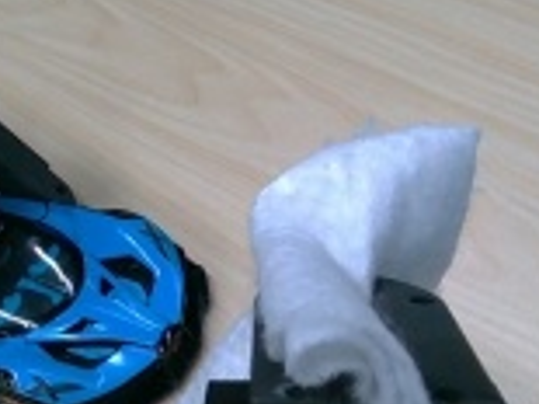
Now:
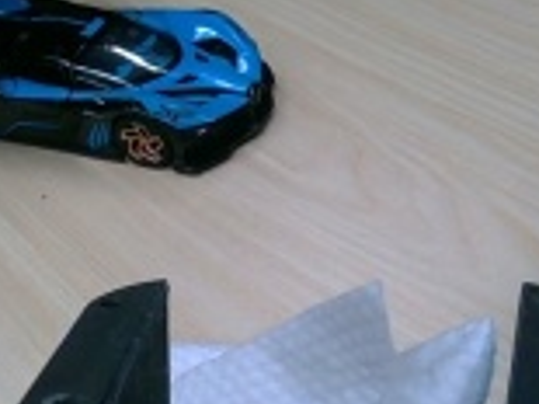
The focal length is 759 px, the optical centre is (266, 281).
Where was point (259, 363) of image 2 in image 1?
out of view
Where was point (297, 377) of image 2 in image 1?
out of view
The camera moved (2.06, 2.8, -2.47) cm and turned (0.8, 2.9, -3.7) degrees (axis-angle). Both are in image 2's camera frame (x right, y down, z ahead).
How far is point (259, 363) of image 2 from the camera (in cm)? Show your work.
In image 1: out of view, so can't triangulate
Estimated depth ≈ 17.8 cm
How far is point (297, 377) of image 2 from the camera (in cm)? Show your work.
In image 1: out of view, so can't triangulate
Estimated depth ≈ 17.7 cm
